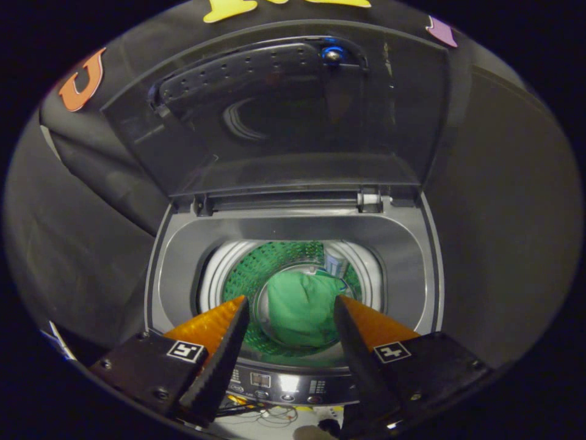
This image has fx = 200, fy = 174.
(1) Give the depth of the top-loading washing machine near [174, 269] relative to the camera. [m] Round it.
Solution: 0.23
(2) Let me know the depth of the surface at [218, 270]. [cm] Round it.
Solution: 26
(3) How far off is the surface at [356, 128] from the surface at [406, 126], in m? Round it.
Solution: 0.05
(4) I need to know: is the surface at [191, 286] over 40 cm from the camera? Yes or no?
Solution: no
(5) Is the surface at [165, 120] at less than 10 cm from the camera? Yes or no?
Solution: no
